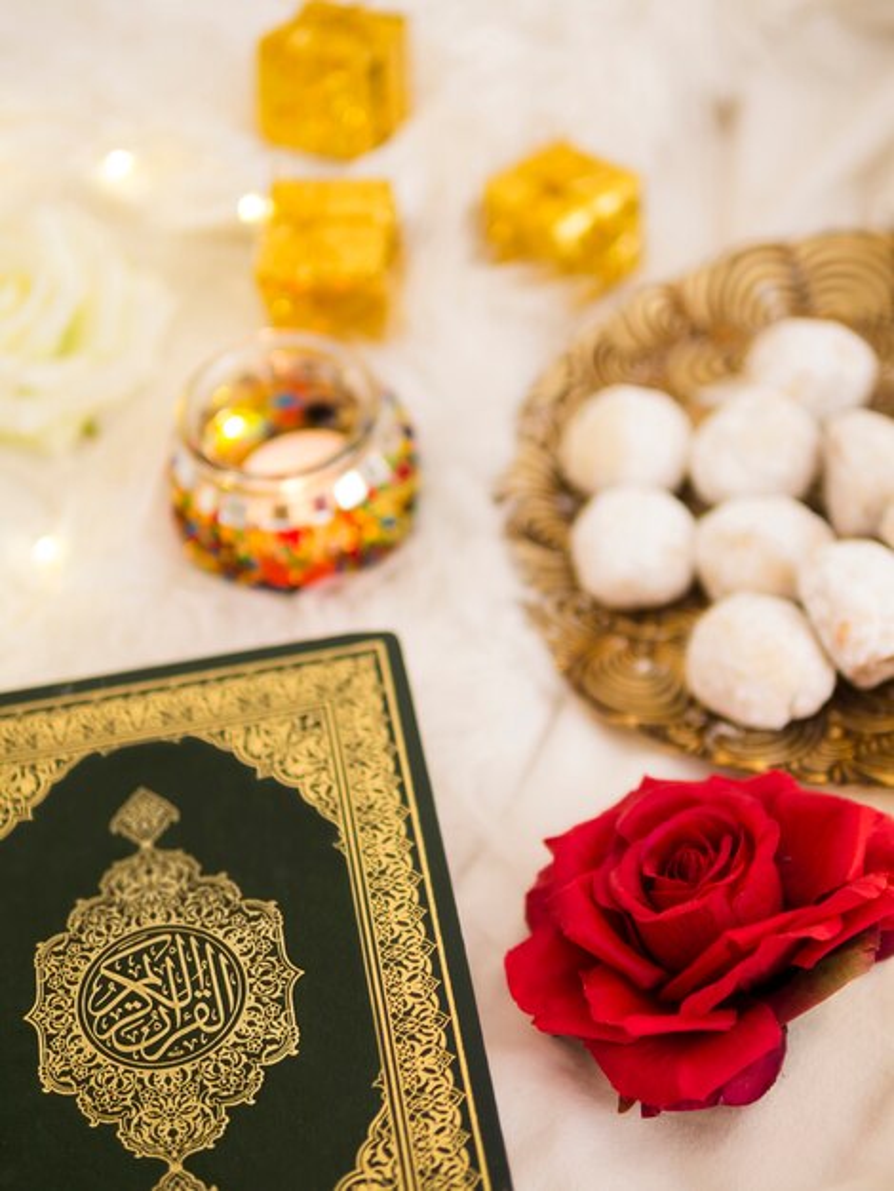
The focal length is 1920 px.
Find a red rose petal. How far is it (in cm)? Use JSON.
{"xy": [691, 1060], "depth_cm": 50.9}
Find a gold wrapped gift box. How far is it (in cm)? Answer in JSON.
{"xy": [330, 255], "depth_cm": 72.3}
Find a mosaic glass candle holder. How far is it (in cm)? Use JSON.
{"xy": [291, 463], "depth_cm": 66.9}
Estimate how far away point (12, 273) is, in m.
0.700
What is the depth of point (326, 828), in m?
0.574
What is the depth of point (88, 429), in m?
0.723
